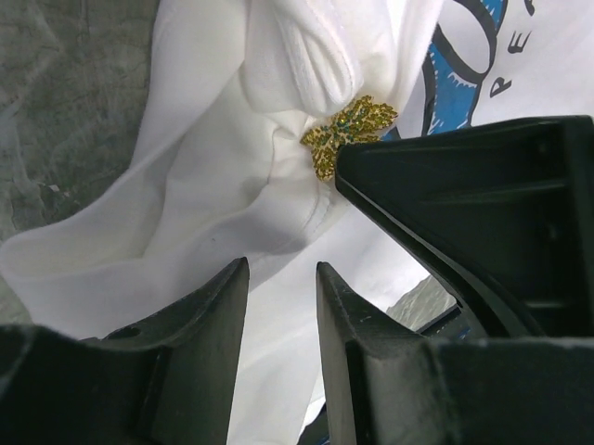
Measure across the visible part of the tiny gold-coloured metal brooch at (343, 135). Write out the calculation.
Physical size ≈ 3.8 cm
Endpoints: (313, 160), (382, 104)
Size in the image = sqrt((382 - 313)^2 + (160 - 104)^2) = 89 px
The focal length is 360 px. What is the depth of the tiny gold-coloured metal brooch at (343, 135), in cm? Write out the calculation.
Depth = focal length * physical size / size in the image = 360 * 3.8 / 89 = 15.4 cm
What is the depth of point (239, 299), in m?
0.132
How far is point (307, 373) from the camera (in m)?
0.311
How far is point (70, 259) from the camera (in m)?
0.133
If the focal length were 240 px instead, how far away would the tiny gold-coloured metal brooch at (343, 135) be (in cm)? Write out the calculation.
Depth = focal length * physical size / size in the image = 240 * 3.8 / 89 = 10.2 cm
